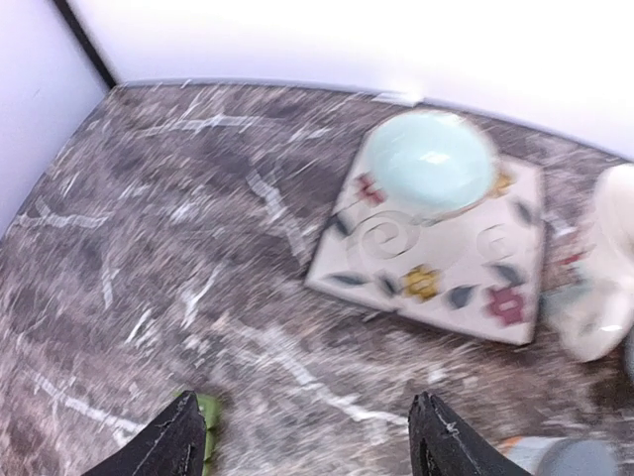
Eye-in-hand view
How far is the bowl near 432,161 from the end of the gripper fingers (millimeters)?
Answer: approximately 274 mm
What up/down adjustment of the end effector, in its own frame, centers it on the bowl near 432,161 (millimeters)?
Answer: 23 mm up
